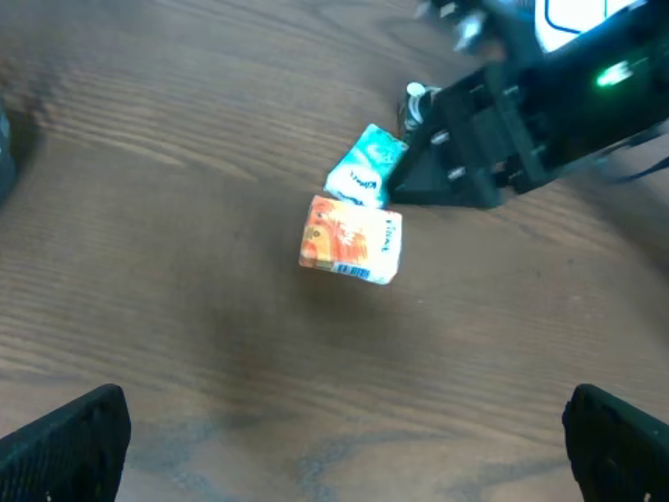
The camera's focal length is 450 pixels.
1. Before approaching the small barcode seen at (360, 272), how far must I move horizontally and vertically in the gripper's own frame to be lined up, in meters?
Right by 0.013 m and down by 0.093 m.
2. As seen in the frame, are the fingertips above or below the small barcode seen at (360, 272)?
Below.
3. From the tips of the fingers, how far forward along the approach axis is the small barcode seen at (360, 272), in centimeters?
About 23.1 cm.
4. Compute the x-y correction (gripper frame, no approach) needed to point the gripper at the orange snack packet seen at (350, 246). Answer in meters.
Right by 0.005 m and down by 0.074 m.
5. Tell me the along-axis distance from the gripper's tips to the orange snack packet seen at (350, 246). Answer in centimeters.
About 23.8 cm.
